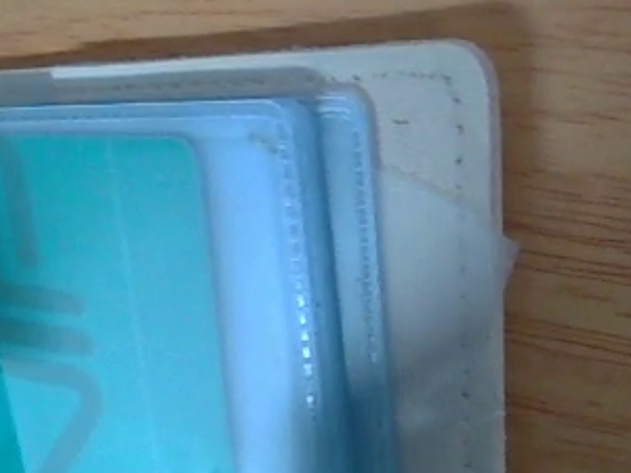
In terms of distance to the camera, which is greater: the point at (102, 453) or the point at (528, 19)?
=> the point at (102, 453)
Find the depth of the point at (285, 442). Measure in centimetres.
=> 10.2 centimetres
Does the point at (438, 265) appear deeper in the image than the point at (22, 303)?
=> no
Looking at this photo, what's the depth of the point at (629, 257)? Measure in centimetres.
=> 8.6 centimetres
